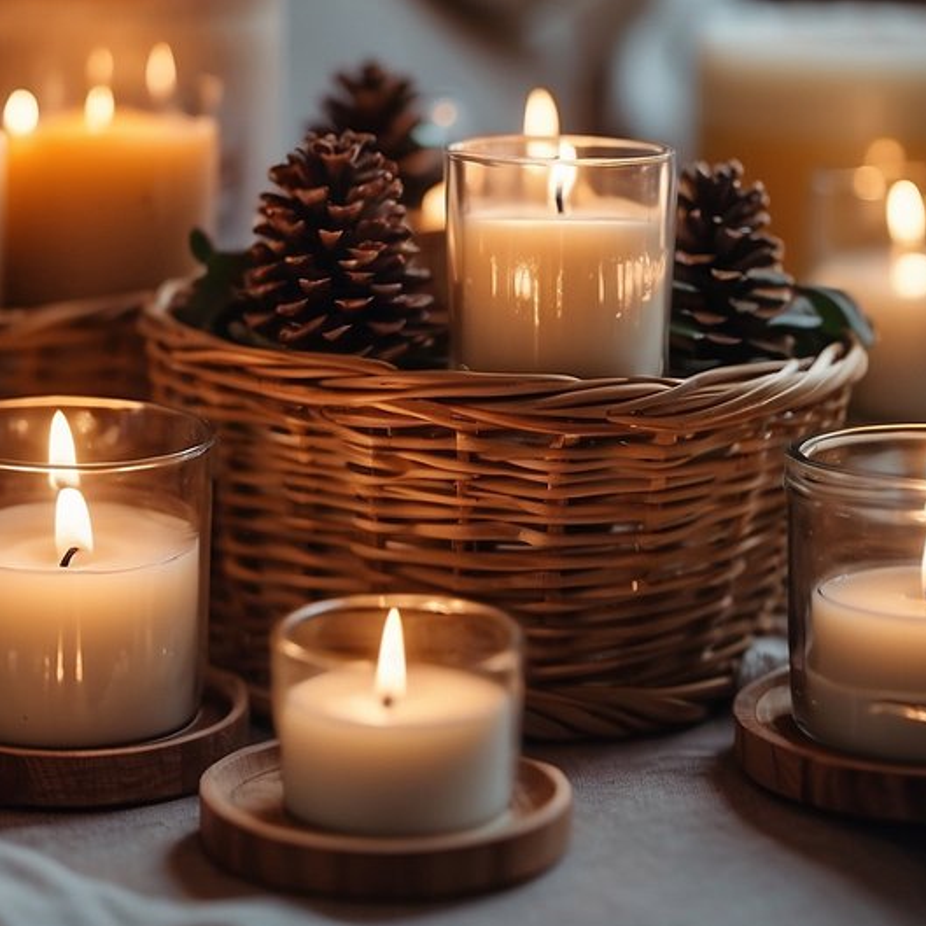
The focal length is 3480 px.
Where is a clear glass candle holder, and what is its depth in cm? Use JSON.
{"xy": [62, 566], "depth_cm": 114.5}
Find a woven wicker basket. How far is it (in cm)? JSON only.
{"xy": [505, 510], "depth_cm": 119.6}
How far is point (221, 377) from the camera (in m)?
1.227
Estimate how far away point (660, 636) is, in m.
1.231
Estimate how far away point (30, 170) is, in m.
1.372
